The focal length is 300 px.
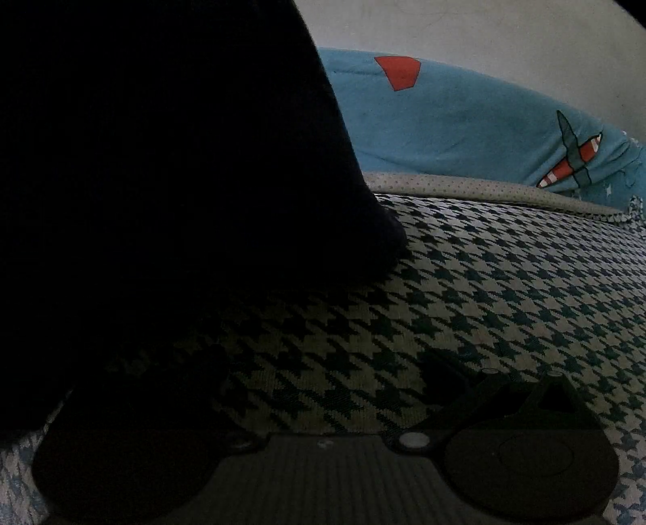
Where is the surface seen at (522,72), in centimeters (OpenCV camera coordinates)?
(34.6, -36.3, 34.3)

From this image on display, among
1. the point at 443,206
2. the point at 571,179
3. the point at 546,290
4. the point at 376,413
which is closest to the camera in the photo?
the point at 376,413

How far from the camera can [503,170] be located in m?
0.33

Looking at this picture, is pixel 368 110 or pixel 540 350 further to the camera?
pixel 368 110

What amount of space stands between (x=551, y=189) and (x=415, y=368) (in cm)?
38.7

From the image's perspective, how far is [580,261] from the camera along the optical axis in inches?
8.56

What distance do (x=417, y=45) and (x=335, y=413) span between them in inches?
19.27

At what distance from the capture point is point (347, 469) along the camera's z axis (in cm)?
5.1

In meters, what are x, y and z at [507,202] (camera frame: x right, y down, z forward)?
(0.229, -0.098, 0.319)

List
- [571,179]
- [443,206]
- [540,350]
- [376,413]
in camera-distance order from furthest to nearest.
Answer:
1. [571,179]
2. [443,206]
3. [540,350]
4. [376,413]

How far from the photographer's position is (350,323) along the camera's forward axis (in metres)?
0.17

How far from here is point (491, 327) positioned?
0.16 meters

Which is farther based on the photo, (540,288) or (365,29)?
(365,29)

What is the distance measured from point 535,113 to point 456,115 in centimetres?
14.2

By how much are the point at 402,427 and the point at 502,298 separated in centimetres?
12.1

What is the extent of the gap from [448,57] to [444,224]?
1.066 ft

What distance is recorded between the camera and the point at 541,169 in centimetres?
32.6

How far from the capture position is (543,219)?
0.28 m

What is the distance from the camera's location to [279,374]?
0.14m

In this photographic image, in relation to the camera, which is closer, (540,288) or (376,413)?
(376,413)

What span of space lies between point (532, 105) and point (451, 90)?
0.14 meters

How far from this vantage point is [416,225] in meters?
0.25

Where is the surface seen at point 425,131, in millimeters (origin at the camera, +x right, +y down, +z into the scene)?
(121, -178, 314)
